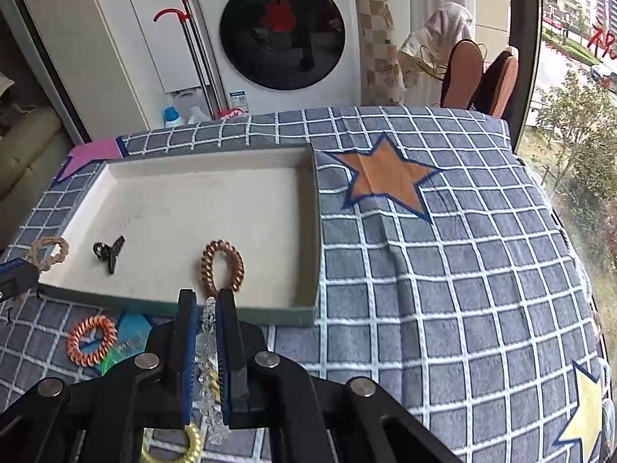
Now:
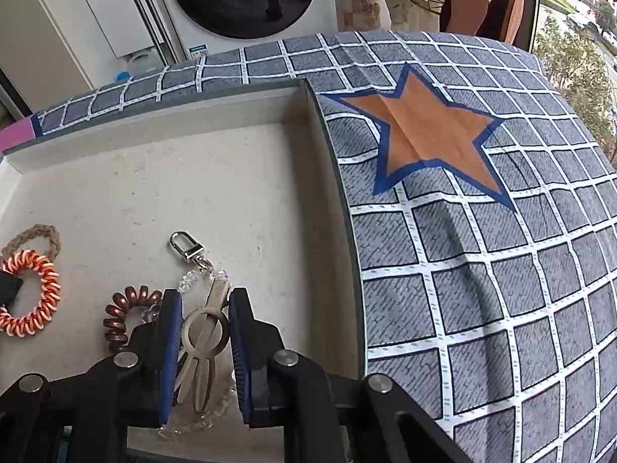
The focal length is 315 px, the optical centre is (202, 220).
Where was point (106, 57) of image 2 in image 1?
[155, 91]
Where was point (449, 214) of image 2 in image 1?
[382, 221]
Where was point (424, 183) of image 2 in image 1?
[371, 204]
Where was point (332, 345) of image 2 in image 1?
[309, 275]
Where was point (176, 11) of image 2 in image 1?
[222, 59]
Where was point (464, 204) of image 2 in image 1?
[395, 217]
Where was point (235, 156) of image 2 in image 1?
[266, 184]
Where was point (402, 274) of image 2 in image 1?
[350, 247]
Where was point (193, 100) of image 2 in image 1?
[245, 149]
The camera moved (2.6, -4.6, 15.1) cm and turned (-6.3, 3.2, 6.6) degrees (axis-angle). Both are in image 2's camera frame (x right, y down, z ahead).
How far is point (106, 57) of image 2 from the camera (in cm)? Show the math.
Same point in image 1: (155, 91)
Lens distortion: too large to triangulate
Depth by eye ≈ 102.4 cm
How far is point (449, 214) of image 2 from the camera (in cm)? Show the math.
Same point in image 1: (382, 221)
Lens distortion: too large to triangulate
Depth by eye ≈ 13.2 cm
